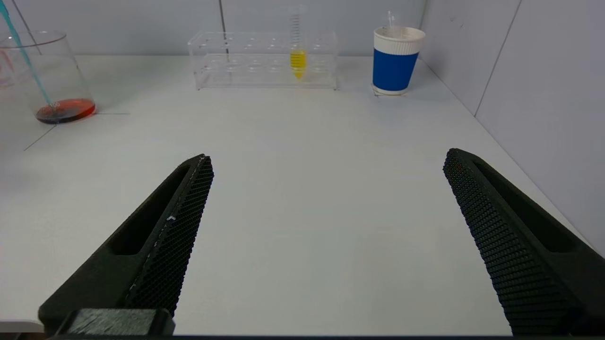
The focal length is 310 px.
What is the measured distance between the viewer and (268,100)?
1.582ft

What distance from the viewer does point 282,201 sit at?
30.5cm

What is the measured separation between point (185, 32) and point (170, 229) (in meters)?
0.66

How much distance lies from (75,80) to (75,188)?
0.19 metres

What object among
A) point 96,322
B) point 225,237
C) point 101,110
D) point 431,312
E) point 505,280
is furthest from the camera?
point 101,110

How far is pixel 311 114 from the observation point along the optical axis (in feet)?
1.48

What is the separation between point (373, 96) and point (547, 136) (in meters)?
0.25

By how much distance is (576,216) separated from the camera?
281 mm

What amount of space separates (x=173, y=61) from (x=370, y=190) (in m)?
0.52

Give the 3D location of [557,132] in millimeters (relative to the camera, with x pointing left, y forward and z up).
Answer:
(-249, 300, 41)

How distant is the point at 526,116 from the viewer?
344 mm

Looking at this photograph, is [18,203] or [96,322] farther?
[18,203]

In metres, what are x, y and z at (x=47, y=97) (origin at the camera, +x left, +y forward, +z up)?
(0.336, 0.399, 0.100)

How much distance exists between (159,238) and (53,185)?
33.0 centimetres

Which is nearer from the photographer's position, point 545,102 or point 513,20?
point 545,102

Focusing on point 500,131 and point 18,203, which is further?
point 500,131

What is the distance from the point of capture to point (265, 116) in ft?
1.45

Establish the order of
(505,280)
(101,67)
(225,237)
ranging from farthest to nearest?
(101,67), (225,237), (505,280)

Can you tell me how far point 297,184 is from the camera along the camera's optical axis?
12.86 inches

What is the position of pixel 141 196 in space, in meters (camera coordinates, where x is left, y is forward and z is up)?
(0.165, 0.310, -0.023)

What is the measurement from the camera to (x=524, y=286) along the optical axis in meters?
0.08

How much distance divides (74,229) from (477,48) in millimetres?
537

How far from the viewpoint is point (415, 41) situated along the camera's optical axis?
44.1cm
